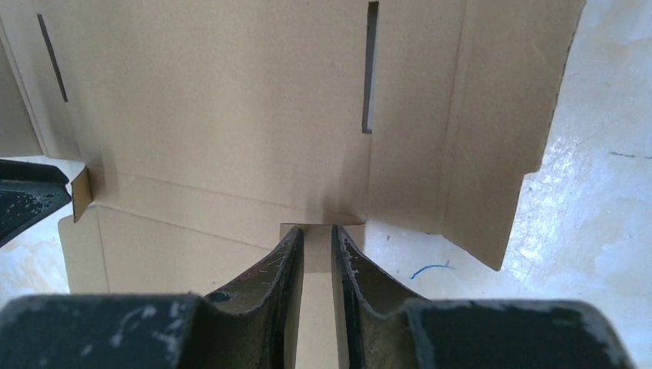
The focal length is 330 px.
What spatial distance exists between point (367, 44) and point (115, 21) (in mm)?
140

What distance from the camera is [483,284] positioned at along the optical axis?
0.478 feet

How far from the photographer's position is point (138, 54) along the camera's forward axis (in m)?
0.18

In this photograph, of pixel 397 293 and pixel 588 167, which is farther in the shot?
pixel 588 167

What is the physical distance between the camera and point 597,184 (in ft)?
0.39

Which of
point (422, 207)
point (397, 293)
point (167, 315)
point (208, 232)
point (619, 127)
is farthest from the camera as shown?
point (208, 232)

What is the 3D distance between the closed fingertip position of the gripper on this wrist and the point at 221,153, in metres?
0.07

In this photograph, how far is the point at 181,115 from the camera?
7.08 inches

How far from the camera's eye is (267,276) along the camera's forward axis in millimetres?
87

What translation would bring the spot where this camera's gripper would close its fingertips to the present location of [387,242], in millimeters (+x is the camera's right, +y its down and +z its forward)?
(33, 6, 8)

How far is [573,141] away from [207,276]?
0.20 m

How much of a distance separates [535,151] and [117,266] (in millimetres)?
274

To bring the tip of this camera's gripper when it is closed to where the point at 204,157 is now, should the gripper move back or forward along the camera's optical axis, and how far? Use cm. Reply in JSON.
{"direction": "forward", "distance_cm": 3.4}

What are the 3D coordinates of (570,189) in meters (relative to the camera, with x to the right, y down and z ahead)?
(0.091, 0.001, 0.122)

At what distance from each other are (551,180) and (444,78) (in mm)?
56

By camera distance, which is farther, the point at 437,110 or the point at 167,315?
the point at 437,110

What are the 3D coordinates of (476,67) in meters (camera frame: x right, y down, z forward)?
(0.054, -0.043, 0.120)

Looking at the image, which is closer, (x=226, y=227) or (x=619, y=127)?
(x=619, y=127)

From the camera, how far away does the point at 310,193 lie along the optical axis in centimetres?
16.5

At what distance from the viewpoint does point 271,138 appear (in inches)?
6.43

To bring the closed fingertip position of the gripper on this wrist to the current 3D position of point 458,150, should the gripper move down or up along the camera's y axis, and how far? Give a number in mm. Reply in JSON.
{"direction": "up", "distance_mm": 35}

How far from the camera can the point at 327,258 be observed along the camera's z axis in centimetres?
17.3

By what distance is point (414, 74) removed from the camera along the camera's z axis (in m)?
0.13

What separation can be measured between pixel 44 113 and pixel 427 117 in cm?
24.6

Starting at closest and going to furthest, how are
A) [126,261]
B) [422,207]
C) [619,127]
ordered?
[619,127] → [422,207] → [126,261]

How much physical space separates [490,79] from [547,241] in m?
0.07

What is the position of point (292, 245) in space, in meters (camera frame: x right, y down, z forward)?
(-0.012, 0.020, 0.114)
